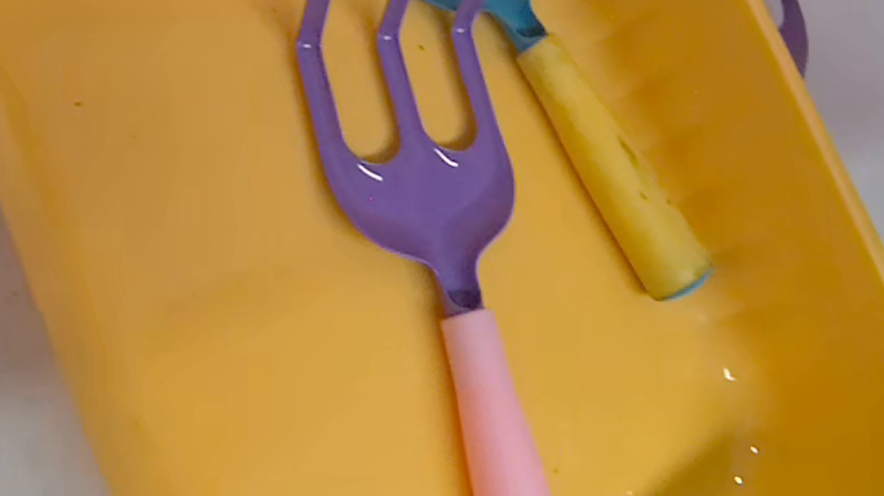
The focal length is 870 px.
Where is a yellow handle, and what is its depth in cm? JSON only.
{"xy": [655, 238], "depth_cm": 31.5}
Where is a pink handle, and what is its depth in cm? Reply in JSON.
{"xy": [508, 481], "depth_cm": 26.9}
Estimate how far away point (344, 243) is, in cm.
28.6
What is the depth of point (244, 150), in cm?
28.1
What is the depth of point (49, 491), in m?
0.234
